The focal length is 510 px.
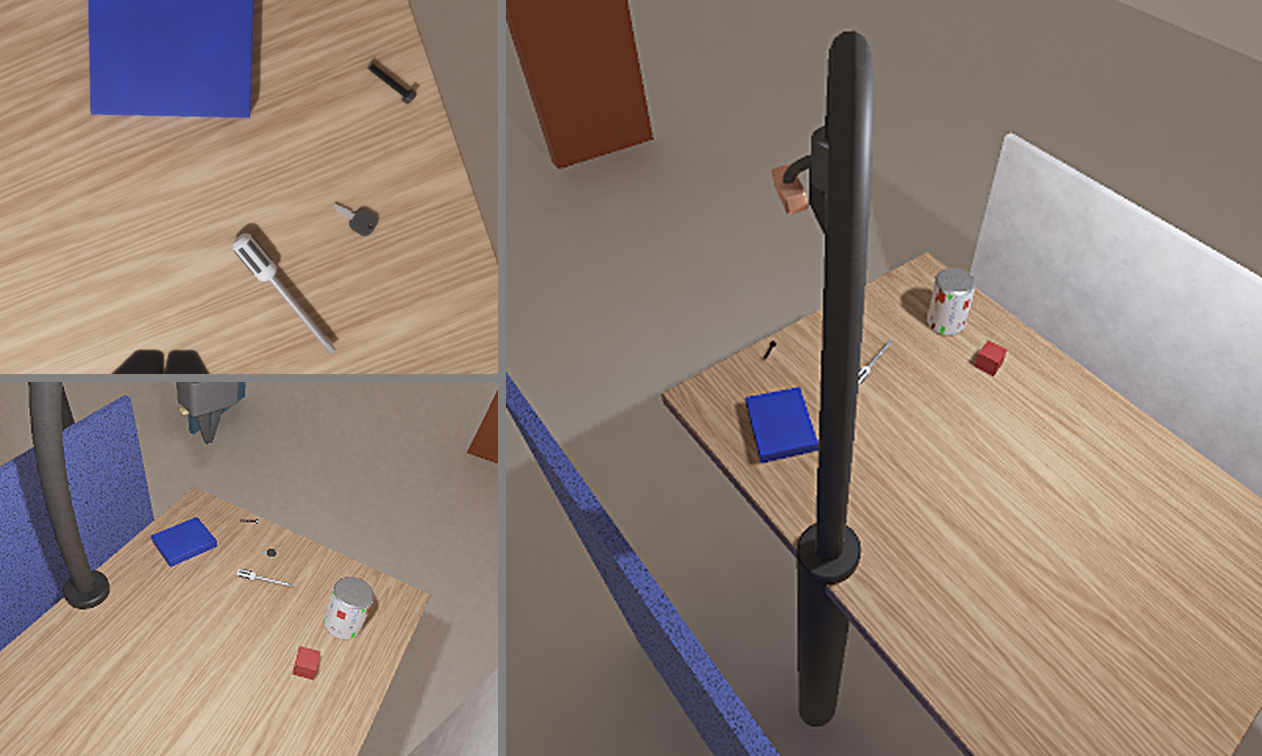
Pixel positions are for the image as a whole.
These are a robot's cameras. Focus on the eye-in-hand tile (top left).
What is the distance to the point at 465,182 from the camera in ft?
1.37

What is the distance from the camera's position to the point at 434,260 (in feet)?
1.40

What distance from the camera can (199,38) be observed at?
36.6cm

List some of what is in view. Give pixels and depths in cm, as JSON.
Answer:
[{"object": "bolt", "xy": [393, 83], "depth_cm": 39.3}, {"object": "box", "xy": [170, 51], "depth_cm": 36.7}, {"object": "screwdriver", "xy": [267, 272], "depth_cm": 40.4}, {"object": "key", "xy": [359, 220], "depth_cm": 41.5}]

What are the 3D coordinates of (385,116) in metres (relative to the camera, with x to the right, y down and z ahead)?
(0.106, -0.055, 0.405)

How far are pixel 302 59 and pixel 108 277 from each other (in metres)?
0.24

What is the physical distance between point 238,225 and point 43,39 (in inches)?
8.29

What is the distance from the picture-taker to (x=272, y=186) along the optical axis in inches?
16.17

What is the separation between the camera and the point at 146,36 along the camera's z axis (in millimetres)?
364

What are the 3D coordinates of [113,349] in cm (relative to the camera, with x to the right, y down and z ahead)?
(-11.6, 13.9, 42.9)

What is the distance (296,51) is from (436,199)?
162 millimetres

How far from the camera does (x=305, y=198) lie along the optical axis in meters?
0.41

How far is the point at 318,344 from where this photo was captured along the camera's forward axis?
43.6 centimetres

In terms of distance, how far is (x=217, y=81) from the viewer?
0.37 m

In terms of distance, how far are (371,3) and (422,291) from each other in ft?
0.77
